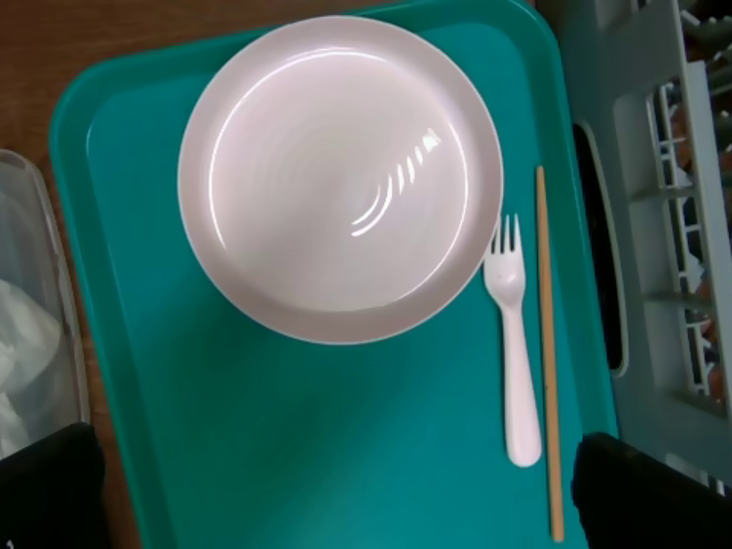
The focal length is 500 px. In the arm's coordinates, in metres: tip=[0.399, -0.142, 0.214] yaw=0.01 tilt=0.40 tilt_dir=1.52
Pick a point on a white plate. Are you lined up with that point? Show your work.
White plate: pixel (340, 154)
Where the gripper would land: (329, 311)
Error right in the image ~ 0.006 m
Error up in the image ~ 0.094 m
Image right, in the arm's axes = (cos(yaw), sin(yaw)) = (cos(0.01), sin(0.01)) = (1.000, 0.010)
Image up, in the arm's axes = (-sin(yaw), cos(yaw)) = (-0.010, 1.000)
Move = error right * image right + error up * image up = 0.006 * (1.000, 0.010) + 0.094 * (-0.010, 1.000) = (0.005, 0.094) m
Goal = tip + move = (0.399, -0.142) + (0.005, 0.094) = (0.404, -0.048) m
Length of the move = sqrt(0.005**2 + 0.094**2) = 0.094 m
Lined up (within 0.02 m)? 0.094 >= 0.02, so no
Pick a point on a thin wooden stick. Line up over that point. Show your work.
Thin wooden stick: pixel (554, 455)
Where the gripper would land: (329, 311)
Error right in the image ~ 0.143 m
Error up in the image ~ -0.091 m
Image right, in the arm's axes = (cos(yaw), sin(yaw)) = (cos(0.01), sin(0.01)) = (1.000, 0.010)
Image up, in the arm's axes = (-sin(yaw), cos(yaw)) = (-0.010, 1.000)
Move = error right * image right + error up * image up = 0.143 * (1.000, 0.010) + (-0.091) * (-0.010, 1.000) = (0.144, -0.090) m
Goal = tip + move = (0.399, -0.142) + (0.144, -0.090) = (0.543, -0.232) m
Length of the move = sqrt(0.144**2 + (-0.090)**2) = 0.170 m
Already lined up (within 0.02 m)? 0.170 >= 0.02, so no
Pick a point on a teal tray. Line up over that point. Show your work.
Teal tray: pixel (302, 444)
Where the gripper would land: (329, 311)
Error right in the image ~ -0.017 m
Error up in the image ~ -0.086 m
Image right, in the arm's axes = (cos(yaw), sin(yaw)) = (cos(0.01), sin(0.01)) = (1.000, 0.010)
Image up, in the arm's axes = (-sin(yaw), cos(yaw)) = (-0.010, 1.000)
Move = error right * image right + error up * image up = -0.017 * (1.000, 0.010) + (-0.086) * (-0.010, 1.000) = (-0.016, -0.086) m
Goal = tip + move = (0.399, -0.142) + (-0.016, -0.086) = (0.383, -0.228) m
Length of the move = sqrt((-0.016)**2 + (-0.086)**2) = 0.087 m
Already lined up (within 0.02 m)? 0.087 >= 0.02, so no
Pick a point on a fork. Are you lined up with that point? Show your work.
Fork: pixel (502, 258)
Where the gripper would land: (329, 311)
Error right in the image ~ 0.104 m
Error up in the image ~ 0.033 m
Image right, in the arm's axes = (cos(yaw), sin(yaw)) = (cos(0.01), sin(0.01)) = (1.000, 0.010)
Image up, in the arm's axes = (-sin(yaw), cos(yaw)) = (-0.010, 1.000)
Move = error right * image right + error up * image up = 0.104 * (1.000, 0.010) + 0.033 * (-0.010, 1.000) = (0.104, 0.034) m
Goal = tip + move = (0.399, -0.142) + (0.104, 0.034) = (0.503, -0.108) m
Length of the move = sqrt(0.104**2 + 0.034**2) = 0.109 m
Lined up (within 0.02 m)? 0.109 >= 0.02, so no
